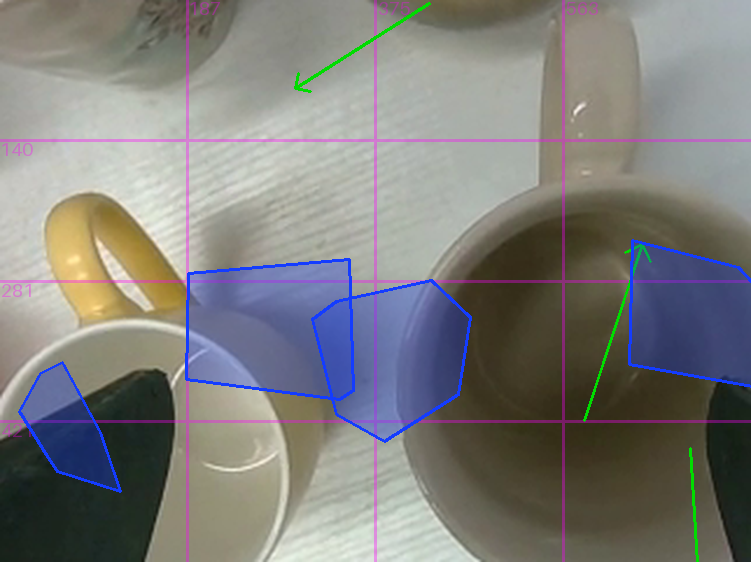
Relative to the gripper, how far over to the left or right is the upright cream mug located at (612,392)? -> Something like 5.8 centimeters to the right.
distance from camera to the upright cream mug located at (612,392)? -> The camera is 32.7 centimeters from the upright cream mug located at (612,392).
